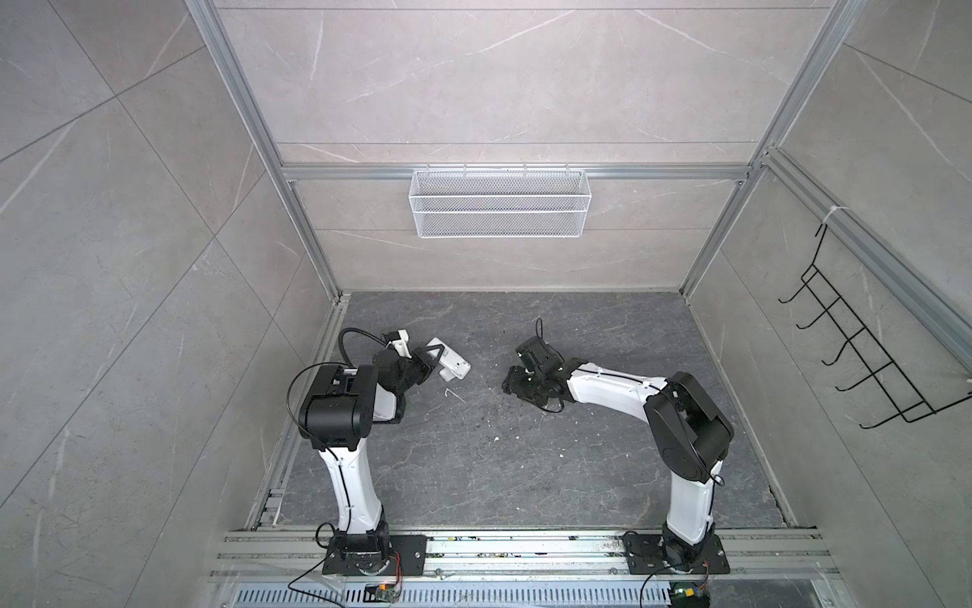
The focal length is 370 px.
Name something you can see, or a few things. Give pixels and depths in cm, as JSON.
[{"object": "white wire mesh basket", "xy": [545, 206], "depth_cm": 90.2}, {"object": "aluminium mounting rail", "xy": [756, 554], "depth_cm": 76.7}]
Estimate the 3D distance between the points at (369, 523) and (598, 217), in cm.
92.4
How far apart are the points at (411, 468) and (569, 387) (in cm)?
44.2
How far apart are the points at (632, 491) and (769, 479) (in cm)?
36.7
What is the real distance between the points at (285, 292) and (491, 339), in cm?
58.1
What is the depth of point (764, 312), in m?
0.947
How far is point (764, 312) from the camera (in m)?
0.947
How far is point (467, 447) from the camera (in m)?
0.900
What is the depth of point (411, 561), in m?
0.745
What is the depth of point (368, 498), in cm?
63.3
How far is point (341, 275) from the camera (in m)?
1.221
